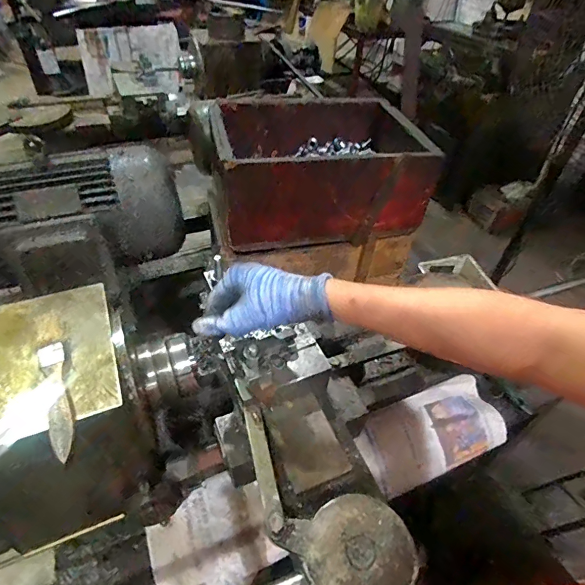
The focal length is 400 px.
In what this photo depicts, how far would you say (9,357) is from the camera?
13.97 inches

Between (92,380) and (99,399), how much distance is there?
2.1cm

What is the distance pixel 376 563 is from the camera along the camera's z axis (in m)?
0.366

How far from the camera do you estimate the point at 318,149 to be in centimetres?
78.9

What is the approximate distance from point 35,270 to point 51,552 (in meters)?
0.362

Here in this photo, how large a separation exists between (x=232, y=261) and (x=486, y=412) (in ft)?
1.568

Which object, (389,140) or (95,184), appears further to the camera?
(389,140)

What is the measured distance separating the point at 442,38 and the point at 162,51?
1.665 metres

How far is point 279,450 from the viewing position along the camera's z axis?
452mm

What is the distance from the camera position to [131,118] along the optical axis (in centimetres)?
112.2

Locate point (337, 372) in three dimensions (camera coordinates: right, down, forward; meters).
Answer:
(0.061, 0.108, 0.549)

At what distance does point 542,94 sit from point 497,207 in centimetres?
64.5

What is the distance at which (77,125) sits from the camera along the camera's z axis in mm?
1142

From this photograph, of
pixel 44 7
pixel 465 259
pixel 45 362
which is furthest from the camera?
pixel 44 7

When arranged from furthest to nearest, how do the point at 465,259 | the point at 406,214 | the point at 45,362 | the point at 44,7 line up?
the point at 44,7 > the point at 465,259 > the point at 406,214 > the point at 45,362

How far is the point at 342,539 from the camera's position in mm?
379

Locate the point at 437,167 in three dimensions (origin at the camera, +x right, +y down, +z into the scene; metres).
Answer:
(0.230, -0.198, 0.642)

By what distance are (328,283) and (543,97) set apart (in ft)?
6.371

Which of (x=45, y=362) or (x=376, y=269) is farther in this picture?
(x=376, y=269)

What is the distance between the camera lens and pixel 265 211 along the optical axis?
63.7 centimetres

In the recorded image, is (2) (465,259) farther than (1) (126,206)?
Yes

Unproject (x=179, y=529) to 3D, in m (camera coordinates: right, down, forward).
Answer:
(-0.141, 0.296, 0.506)

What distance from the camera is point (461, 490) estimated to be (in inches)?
23.18
